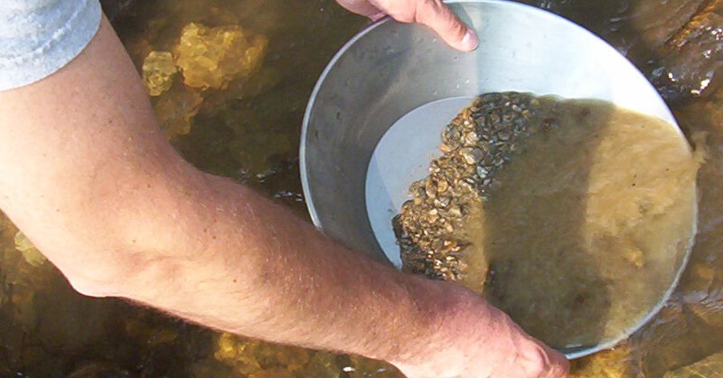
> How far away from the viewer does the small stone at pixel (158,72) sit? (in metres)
1.23 meters
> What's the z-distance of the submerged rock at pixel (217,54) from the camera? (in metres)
1.23 meters
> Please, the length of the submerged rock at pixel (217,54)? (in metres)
0.10 meters
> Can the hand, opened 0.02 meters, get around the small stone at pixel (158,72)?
No
